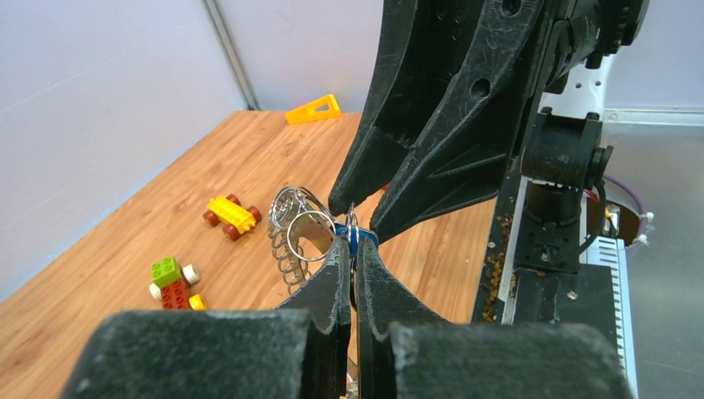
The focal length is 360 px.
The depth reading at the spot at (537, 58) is one hundred forty-six millimetres.
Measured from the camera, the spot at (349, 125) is seven hundred eighty-eight millimetres away.
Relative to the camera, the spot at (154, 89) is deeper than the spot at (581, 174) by three hundred eighty-seven millimetres.
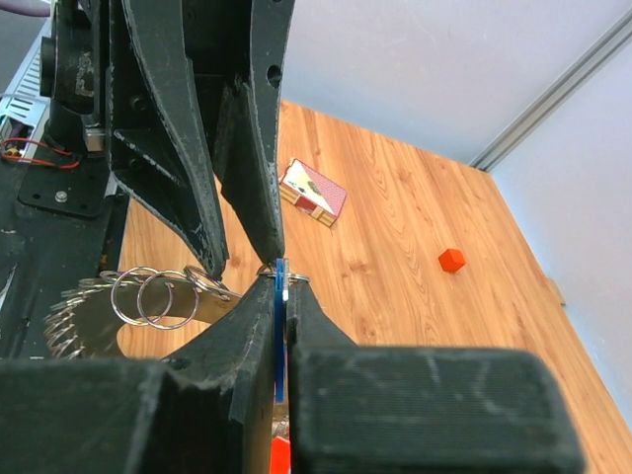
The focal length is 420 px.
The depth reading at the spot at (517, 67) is seven hundred eighty-nine millimetres.
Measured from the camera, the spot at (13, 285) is three hundred twenty-seven millimetres away.
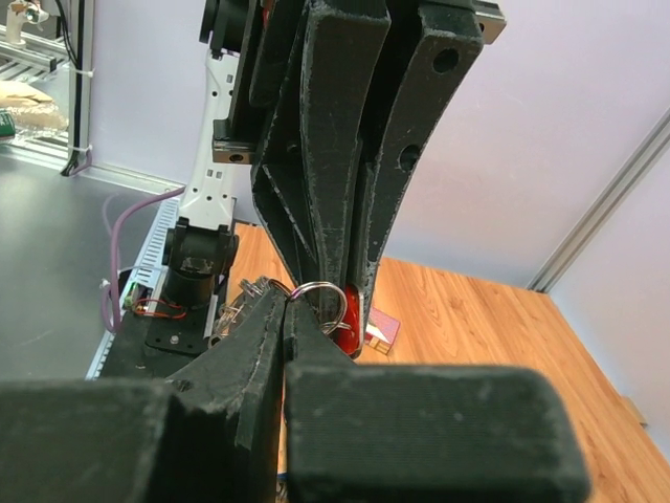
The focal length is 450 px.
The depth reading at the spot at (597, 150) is eight hundred ninety-two millimetres.
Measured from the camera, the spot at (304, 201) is one hundred seventy-two millimetres away.
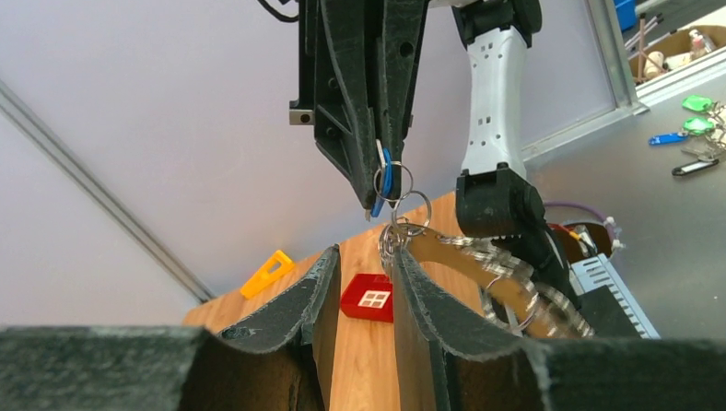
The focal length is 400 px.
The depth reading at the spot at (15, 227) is seven hundred twenty-eight millimetres.
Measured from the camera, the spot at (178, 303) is nine hundred sixty-one millimetres away.
